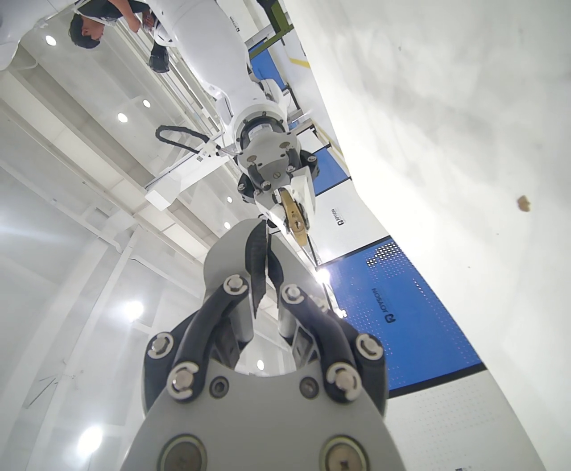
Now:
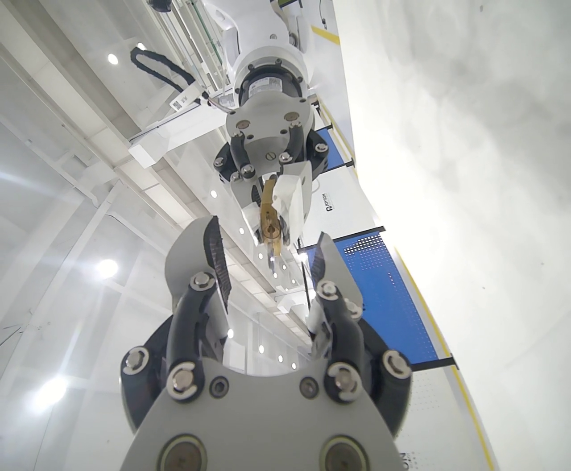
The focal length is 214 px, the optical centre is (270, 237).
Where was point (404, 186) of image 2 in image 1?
[389, 190]
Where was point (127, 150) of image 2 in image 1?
[143, 197]
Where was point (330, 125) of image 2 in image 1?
[328, 143]
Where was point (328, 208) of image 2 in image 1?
[340, 223]
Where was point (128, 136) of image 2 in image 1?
[143, 184]
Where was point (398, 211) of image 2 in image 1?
[391, 213]
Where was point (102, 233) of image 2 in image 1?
[127, 277]
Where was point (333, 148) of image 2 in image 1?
[335, 164]
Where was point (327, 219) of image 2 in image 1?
[341, 233]
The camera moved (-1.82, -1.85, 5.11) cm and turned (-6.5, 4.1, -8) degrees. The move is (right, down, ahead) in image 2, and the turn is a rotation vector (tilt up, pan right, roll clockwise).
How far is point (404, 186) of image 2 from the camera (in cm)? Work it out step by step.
Match in image 1: (389, 190)
Lens distortion: small
Without the rotation = (389, 190) rotated by (6.5, -4.1, 8) degrees = (379, 182)
Parallax in x = 379 - 404 = -25 px
Pixels from centre = 379 - 270 = 109 px
Depth = (focal length · move right - pixels from centre · move ahead) / parallax = (214 · (-1.82) - 109 · 5.11) / (-25) = (-389.48 - 556.99) / (-25) = -946.47 / (-25) = 37.9 cm
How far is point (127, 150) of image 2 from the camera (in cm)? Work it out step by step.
Match in image 1: (143, 197)
Lens distortion: small
Without the rotation = (143, 197) rotated by (6.5, -4.1, 8) degrees = (126, 149)
Parallax in x = 126 - 127 = -1 px, too small to triangulate
Depth by eye ≈ 305.2 cm
